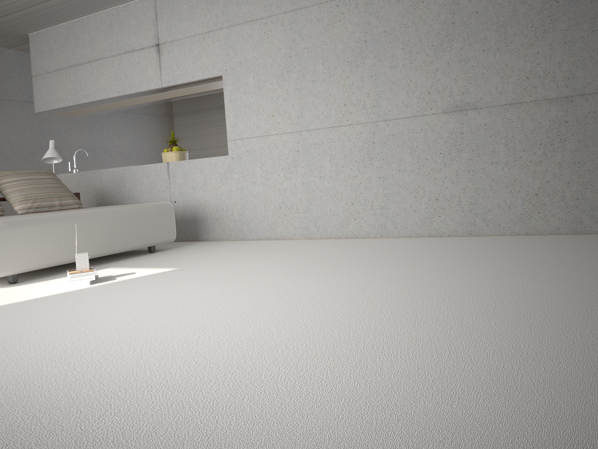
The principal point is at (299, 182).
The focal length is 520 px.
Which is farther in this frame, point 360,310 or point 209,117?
point 209,117

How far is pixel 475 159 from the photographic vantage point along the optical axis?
4.82 m

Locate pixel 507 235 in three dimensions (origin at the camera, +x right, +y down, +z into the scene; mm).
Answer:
(1905, 475, 4709)

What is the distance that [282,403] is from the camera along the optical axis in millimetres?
1514

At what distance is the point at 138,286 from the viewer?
3606mm

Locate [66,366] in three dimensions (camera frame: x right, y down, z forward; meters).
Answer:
(-0.90, 0.71, 2.00)

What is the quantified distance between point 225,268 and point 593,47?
140 inches

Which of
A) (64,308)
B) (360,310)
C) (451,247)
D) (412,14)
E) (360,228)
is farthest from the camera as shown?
(360,228)

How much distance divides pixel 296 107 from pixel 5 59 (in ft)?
18.1

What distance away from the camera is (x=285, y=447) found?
1258 mm

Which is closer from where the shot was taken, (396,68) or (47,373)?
(47,373)

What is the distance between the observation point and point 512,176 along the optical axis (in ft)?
15.3

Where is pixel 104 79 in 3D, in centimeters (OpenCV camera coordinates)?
(-265, -141, 702)

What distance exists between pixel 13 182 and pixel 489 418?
220 inches

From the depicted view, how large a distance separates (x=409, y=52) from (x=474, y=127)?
0.97 metres

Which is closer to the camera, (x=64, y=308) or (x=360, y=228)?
(x=64, y=308)

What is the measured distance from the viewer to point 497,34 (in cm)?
468

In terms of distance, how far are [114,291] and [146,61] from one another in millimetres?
3989

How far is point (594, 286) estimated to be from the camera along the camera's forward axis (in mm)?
2593

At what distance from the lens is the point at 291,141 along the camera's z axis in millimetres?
5715

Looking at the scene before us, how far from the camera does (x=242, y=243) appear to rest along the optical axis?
576cm

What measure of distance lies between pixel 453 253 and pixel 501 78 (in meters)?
1.78

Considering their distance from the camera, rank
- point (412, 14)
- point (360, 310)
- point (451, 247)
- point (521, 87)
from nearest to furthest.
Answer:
1. point (360, 310)
2. point (451, 247)
3. point (521, 87)
4. point (412, 14)
